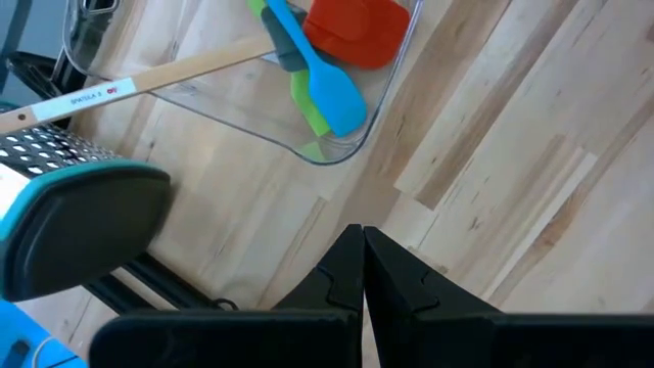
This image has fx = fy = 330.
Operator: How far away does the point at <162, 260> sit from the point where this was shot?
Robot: It's about 0.387 m away.
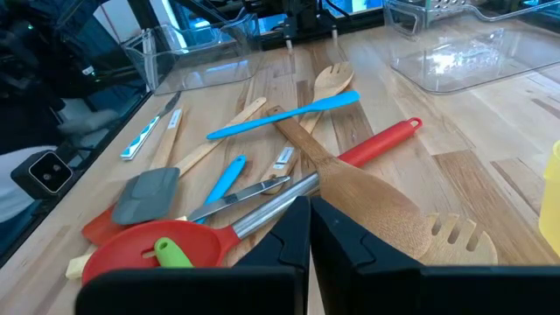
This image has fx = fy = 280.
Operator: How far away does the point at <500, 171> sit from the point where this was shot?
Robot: It's about 0.255 m away.
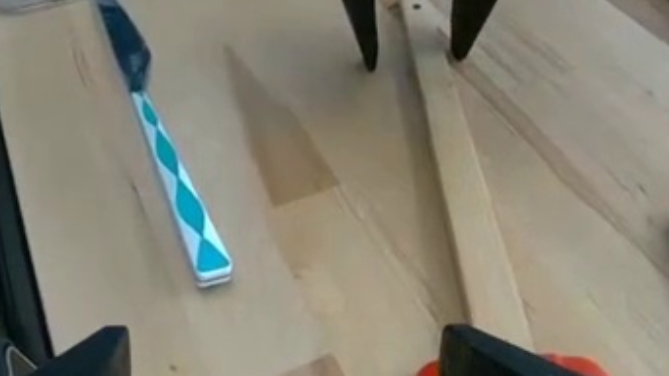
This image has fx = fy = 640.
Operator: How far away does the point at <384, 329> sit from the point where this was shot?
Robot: It's about 0.234 m away.
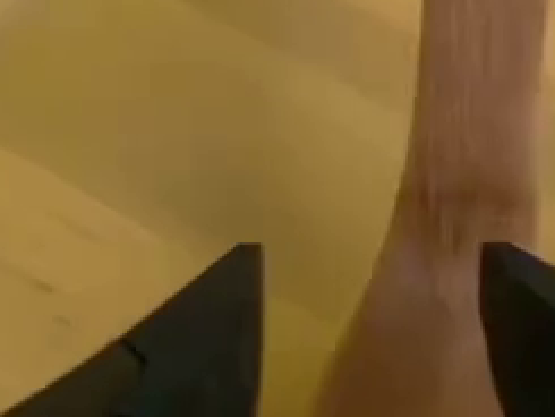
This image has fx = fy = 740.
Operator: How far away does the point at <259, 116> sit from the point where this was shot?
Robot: It's about 0.154 m away.
